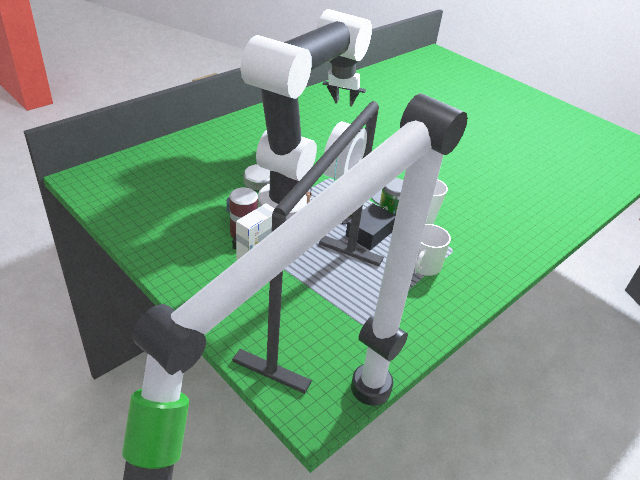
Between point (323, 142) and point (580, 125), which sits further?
point (580, 125)

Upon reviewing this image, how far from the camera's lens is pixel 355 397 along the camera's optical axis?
112.6 cm

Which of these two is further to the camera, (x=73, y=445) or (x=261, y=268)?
(x=73, y=445)

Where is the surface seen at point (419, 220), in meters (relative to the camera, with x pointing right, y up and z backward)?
(0.143, 0.028, -0.846)

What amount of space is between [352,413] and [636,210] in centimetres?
277.2

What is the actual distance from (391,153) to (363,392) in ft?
1.760

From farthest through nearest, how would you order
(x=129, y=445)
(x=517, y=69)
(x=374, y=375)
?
1. (x=517, y=69)
2. (x=374, y=375)
3. (x=129, y=445)

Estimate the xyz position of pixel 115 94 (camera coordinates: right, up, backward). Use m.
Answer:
(-1.299, 0.924, -3.746)

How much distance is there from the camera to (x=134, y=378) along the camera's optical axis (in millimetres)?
2162

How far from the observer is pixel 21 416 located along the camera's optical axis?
2.010 meters

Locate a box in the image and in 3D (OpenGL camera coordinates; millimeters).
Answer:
(373, 226), at (132, 33, -1451)

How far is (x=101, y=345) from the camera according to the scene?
81.63 inches

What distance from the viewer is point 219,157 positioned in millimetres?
1714

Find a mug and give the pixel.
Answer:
(431, 255)

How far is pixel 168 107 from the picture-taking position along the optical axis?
1.733 metres

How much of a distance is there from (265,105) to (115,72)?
306.8 cm

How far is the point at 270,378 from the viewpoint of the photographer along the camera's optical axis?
114.3cm

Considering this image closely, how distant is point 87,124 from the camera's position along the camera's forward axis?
158.0cm

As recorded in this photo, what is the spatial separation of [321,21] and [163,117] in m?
0.560
